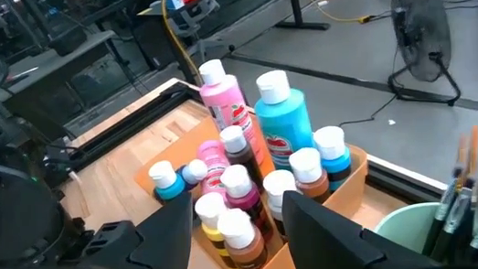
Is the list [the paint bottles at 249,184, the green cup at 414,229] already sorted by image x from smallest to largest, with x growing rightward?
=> yes
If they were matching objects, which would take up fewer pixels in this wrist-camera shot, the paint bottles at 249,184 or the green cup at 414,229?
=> the paint bottles
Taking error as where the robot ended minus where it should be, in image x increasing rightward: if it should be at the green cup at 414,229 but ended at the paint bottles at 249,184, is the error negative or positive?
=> negative
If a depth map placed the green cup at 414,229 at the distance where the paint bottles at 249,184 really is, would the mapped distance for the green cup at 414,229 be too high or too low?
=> too high
